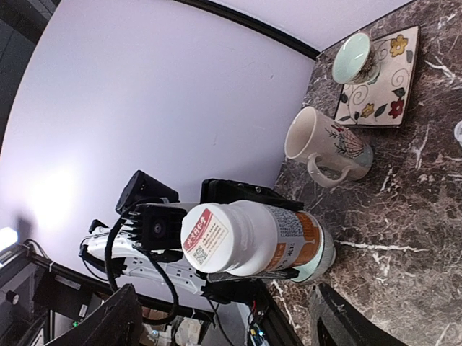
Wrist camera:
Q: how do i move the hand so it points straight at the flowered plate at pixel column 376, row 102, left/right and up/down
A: 0.280 m to the right / 0.039 m up
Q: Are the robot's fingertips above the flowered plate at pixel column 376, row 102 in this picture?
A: no
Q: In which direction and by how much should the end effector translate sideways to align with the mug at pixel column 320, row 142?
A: 0.139 m to the right
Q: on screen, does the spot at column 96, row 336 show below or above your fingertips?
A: below
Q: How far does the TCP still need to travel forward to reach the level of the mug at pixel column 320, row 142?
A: 0.267 m
